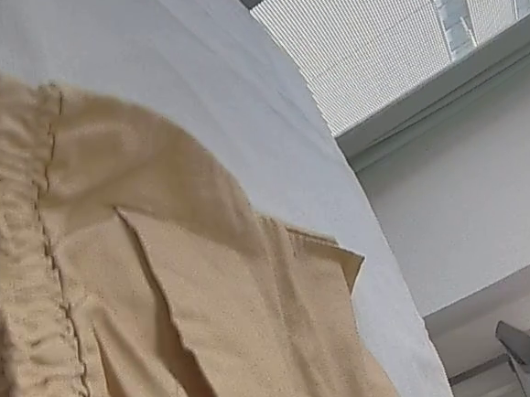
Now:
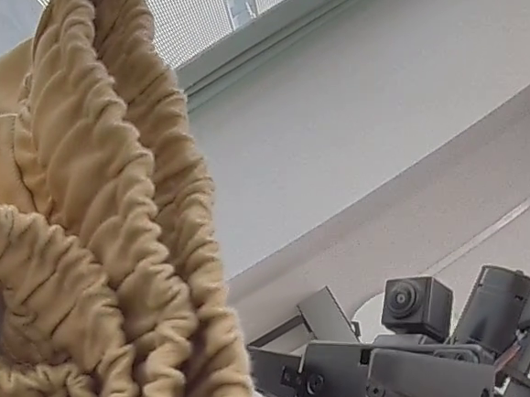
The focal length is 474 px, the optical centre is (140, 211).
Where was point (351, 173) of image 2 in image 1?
out of view
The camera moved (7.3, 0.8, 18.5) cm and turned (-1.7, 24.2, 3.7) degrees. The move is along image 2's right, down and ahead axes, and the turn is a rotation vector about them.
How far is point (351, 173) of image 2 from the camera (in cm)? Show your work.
Match in image 1: out of view, so can't triangulate
Estimated depth ~ 187.1 cm
